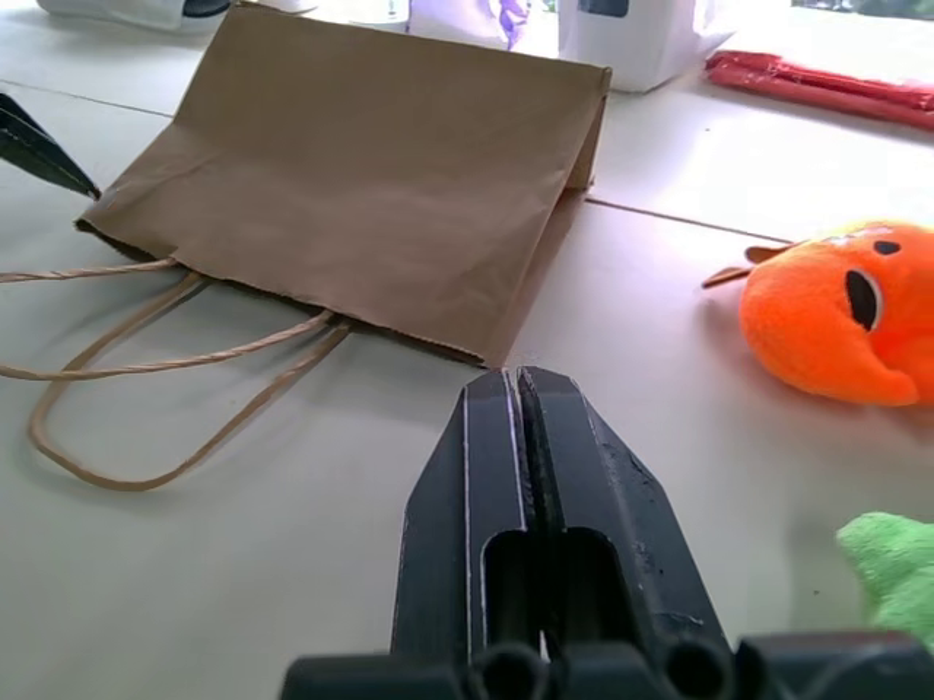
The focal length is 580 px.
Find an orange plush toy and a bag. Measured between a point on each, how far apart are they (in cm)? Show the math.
Orange plush toy: at (835, 306), depth ≈ 18.4 cm
Bag: at (368, 175), depth ≈ 25.1 cm
Gap across the image ≈ 17.3 cm
Depth gap = 25.1 - 18.4 = 6.7 cm
Straight-line distance = sqrt(gap across the image^2 + depth gap^2) = sqrt(17.3^2 + 6.7^2) = 18.6 cm
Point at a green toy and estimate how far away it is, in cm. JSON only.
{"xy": [890, 547], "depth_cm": 13.7}
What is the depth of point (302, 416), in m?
0.184
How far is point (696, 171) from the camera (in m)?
0.316
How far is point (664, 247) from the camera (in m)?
0.257
